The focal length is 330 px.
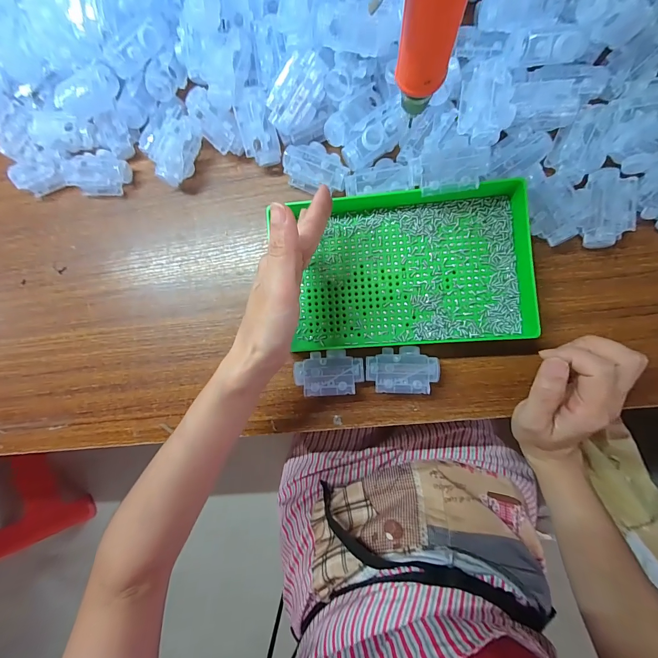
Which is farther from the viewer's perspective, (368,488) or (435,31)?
(368,488)

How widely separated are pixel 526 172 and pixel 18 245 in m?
0.582

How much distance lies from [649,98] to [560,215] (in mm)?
131

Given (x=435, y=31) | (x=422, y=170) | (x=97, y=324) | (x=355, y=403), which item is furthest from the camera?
(x=97, y=324)

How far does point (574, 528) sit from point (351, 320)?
276 millimetres

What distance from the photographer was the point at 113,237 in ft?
1.290

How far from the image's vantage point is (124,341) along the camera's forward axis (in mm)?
388

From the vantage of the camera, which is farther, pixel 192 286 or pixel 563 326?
pixel 192 286

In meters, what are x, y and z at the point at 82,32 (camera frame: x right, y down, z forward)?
(-0.239, -0.287, 0.323)

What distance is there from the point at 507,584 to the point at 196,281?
468 millimetres

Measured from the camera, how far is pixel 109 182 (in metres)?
0.372

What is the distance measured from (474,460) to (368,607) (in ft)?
0.716

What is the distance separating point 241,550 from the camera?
3.342 feet

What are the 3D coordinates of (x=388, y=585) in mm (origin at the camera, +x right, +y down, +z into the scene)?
(61, 266, 345)

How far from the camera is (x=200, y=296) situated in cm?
38.0

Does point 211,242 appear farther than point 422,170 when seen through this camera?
Yes

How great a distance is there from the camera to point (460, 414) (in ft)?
1.109

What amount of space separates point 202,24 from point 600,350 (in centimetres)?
45.9

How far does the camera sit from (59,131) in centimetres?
36.7

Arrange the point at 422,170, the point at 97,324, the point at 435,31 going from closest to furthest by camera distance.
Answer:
1. the point at 435,31
2. the point at 422,170
3. the point at 97,324

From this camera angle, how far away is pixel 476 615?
0.315 m

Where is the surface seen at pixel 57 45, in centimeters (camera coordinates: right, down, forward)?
(-27.1, -28.3, 33.3)

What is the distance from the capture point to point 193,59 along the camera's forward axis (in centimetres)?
33.4
